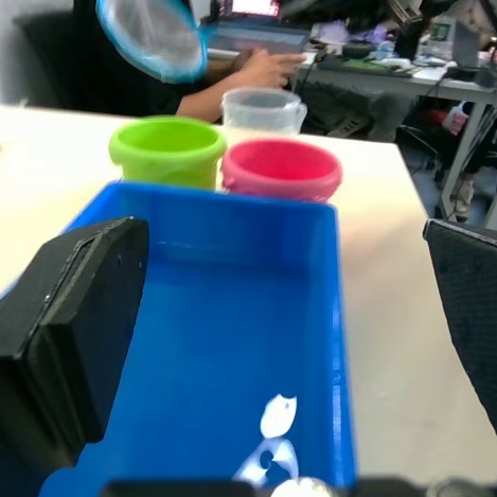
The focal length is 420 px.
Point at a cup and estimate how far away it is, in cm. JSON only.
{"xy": [188, 161], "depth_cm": 38.2}
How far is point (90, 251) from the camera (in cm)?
7.0
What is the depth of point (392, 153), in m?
0.653
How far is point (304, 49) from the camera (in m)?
1.216
